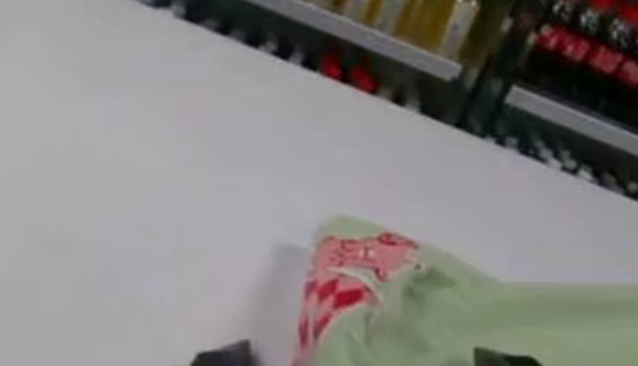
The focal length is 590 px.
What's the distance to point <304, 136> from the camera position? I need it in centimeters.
Roughly 43.9 centimeters.
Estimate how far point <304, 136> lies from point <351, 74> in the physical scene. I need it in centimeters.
I get 95.0 centimeters.
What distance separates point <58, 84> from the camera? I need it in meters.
Its depth is about 0.376 meters.
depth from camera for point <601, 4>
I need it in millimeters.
I'd estimate 1246 millimeters.
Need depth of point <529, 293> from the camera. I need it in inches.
Somewhere near 14.1 inches.
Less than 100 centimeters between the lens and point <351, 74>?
no
